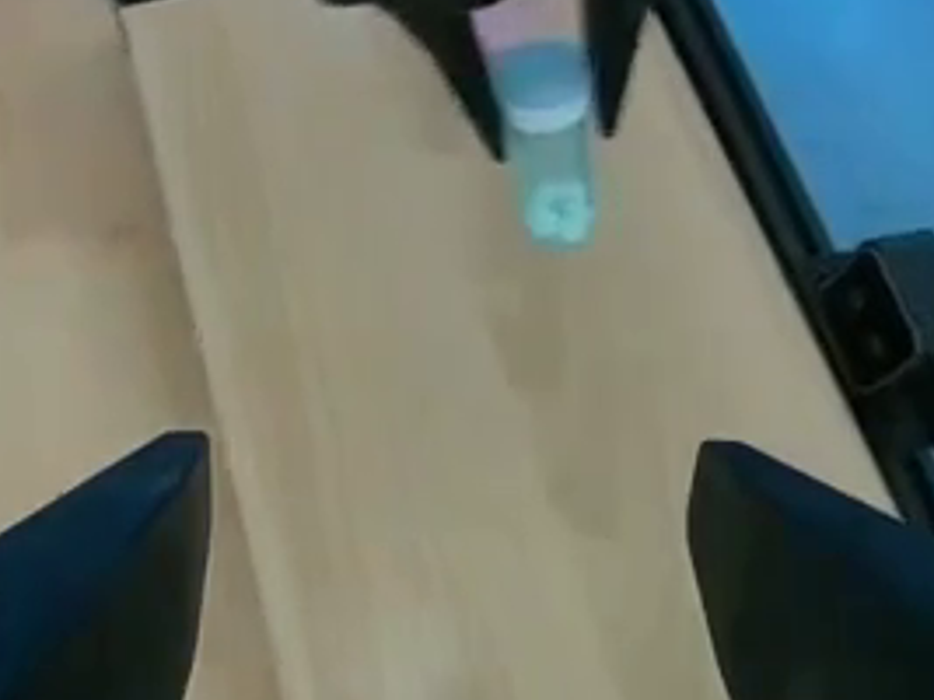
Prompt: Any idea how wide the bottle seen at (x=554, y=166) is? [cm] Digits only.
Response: 2.4

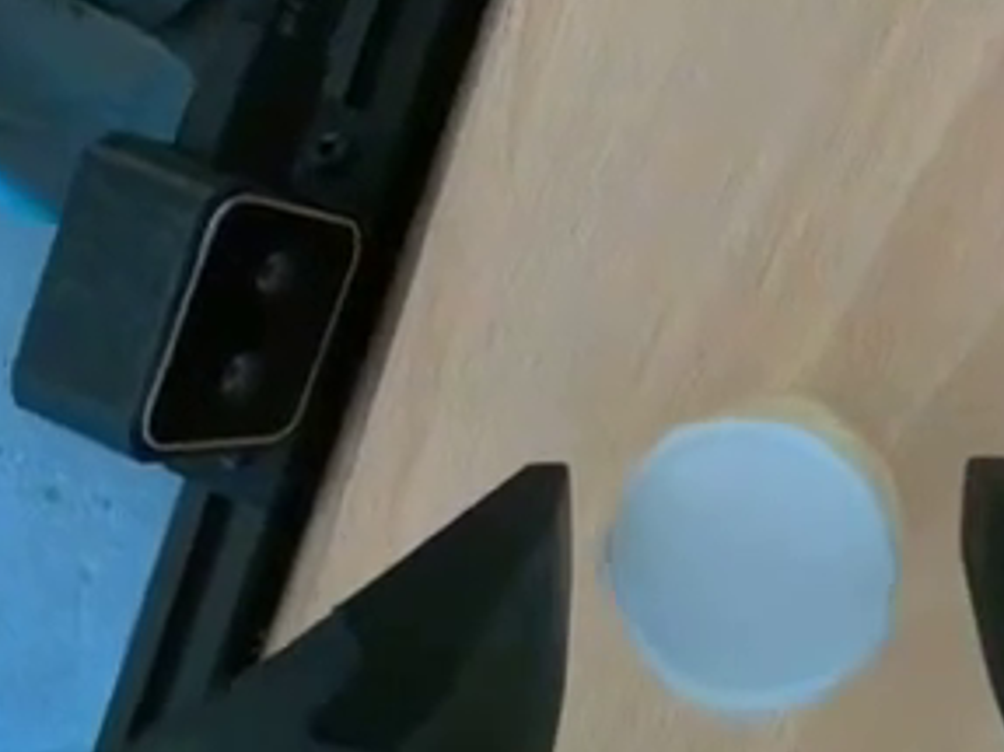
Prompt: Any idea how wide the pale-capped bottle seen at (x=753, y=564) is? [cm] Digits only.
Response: 2.6

